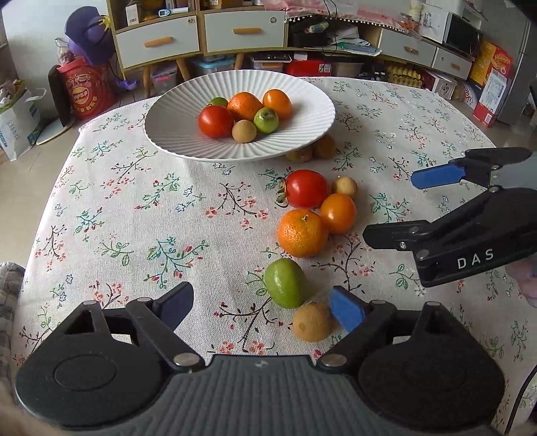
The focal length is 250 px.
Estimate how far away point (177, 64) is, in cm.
91.9
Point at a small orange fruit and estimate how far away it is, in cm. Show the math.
Position in the image: (302, 233)
Edges: (280, 221), (323, 245)
Span in the image = √((323 − 280)² + (245 − 221)²) = 49 px
Physical span ≈ 3.5 cm
Depth = focal length × physical span / span in the image = 250 × 3.5 / 49 = 17.9 cm
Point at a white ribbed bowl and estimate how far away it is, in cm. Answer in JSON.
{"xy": [170, 126], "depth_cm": 24.5}
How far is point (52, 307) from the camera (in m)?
0.15
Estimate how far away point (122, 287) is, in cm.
17.1
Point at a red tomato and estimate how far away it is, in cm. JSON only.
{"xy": [215, 120], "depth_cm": 23.7}
